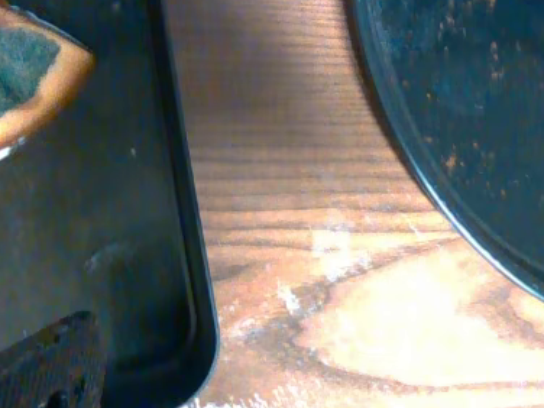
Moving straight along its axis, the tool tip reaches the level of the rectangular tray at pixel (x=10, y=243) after 79 millimeters.
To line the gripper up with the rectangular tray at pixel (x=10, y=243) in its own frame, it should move 122 millimeters to the left and 32 millimeters down.
